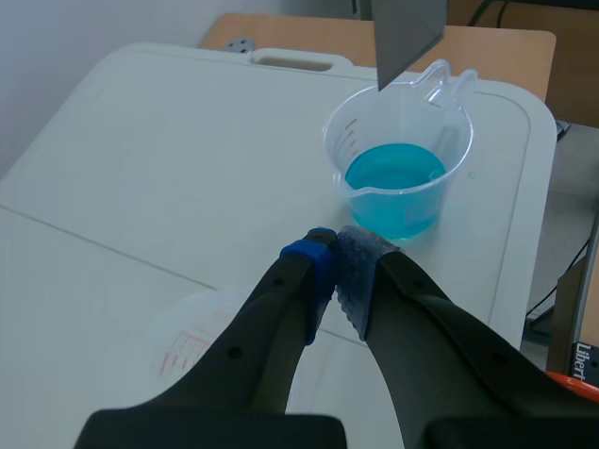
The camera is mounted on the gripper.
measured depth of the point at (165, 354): 29.0 cm
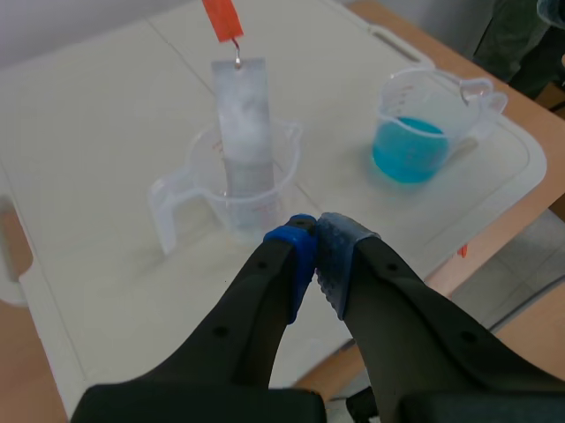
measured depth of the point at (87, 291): 30.9 cm
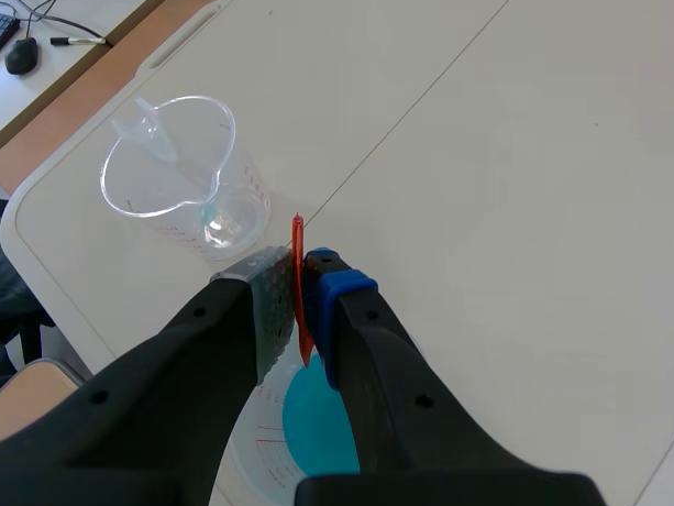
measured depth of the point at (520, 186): 29.8 cm
